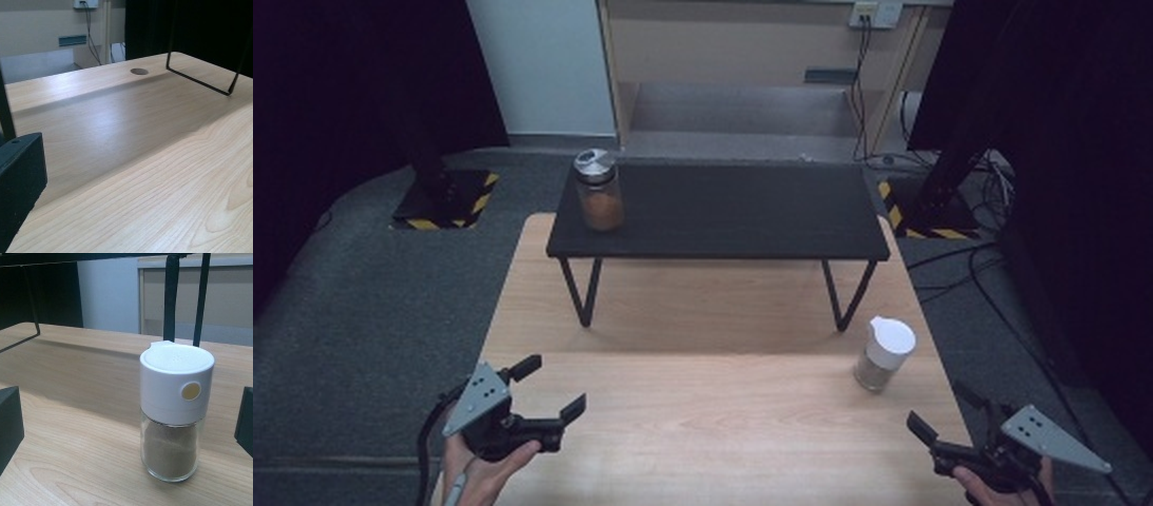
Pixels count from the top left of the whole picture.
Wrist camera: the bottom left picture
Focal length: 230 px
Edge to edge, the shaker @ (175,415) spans 6.5 cm.
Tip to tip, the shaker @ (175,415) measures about 16.8 cm.
